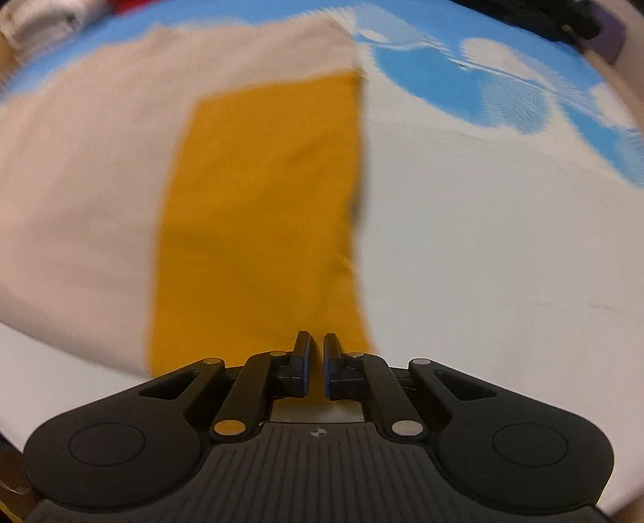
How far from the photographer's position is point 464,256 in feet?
0.647

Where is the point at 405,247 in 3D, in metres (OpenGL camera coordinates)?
(0.059, 0.015, -0.200)

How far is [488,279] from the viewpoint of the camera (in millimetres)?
190

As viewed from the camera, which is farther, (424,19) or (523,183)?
(424,19)

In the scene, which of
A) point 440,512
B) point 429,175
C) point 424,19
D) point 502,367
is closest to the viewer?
point 440,512

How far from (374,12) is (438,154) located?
1.229ft

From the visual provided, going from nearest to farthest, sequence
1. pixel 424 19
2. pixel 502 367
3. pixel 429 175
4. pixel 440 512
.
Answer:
pixel 440 512, pixel 502 367, pixel 429 175, pixel 424 19

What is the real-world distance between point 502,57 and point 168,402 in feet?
1.917

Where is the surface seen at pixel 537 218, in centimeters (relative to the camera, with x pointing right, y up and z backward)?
(19.1, 4.5, -21.1)

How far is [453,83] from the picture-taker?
0.934 ft

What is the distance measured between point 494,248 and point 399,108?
164mm

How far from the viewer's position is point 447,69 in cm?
29.9

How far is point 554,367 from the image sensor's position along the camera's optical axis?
16.3cm

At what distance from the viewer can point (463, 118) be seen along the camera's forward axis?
0.846 ft

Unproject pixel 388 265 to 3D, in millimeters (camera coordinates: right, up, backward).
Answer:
(45, 2, -195)

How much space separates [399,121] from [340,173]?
117 mm

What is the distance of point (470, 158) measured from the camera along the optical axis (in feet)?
0.770

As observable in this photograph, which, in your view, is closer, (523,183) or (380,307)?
(380,307)

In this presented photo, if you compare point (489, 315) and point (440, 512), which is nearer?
point (440, 512)

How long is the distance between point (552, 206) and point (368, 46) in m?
0.300

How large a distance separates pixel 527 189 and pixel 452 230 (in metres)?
0.106

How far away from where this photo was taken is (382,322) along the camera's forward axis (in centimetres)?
18.0

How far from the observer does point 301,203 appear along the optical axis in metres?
0.176
